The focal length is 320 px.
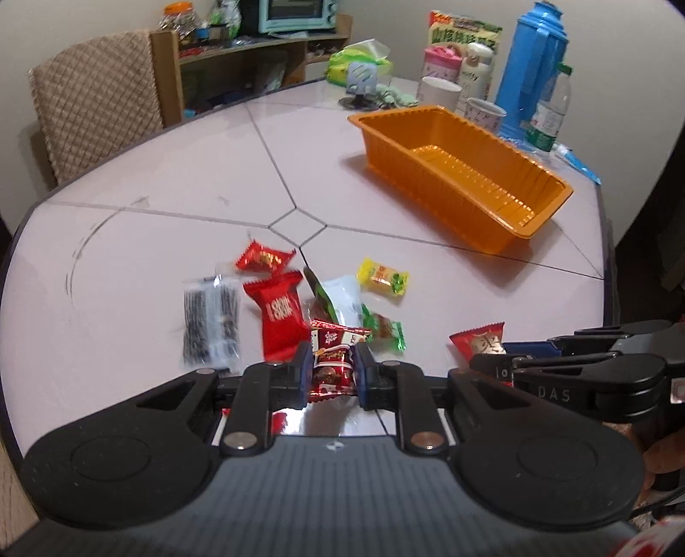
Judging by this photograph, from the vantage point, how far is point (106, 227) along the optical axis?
31.3cm

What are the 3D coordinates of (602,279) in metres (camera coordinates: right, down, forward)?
(0.383, 0.013, 0.336)

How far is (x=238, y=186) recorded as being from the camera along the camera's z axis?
37.8 centimetres

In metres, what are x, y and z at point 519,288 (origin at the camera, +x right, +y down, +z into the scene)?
(0.203, 0.020, 0.308)

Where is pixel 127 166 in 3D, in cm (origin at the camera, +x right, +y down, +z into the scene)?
(-32.1, -16.1, 40.3)

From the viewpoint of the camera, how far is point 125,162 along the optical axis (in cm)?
41.2

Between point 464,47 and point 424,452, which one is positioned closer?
point 424,452

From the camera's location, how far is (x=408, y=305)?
28.1 centimetres

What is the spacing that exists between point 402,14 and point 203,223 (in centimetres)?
134.7

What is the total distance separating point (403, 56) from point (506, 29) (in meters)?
0.495

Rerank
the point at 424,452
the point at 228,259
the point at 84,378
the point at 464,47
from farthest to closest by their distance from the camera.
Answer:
1. the point at 464,47
2. the point at 228,259
3. the point at 84,378
4. the point at 424,452

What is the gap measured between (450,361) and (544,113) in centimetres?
53.3

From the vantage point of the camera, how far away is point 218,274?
284 millimetres

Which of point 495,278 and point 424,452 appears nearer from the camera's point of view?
point 424,452

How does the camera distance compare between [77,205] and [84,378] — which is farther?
[77,205]

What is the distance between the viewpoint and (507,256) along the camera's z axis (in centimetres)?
34.0

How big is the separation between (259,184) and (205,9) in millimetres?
1233

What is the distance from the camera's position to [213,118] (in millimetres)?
526

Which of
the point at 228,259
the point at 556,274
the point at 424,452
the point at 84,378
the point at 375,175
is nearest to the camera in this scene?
the point at 424,452

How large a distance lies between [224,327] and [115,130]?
1.023 metres

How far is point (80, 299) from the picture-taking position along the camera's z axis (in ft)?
0.801

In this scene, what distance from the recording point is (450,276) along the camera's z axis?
1.017ft

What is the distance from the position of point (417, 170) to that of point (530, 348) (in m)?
0.234
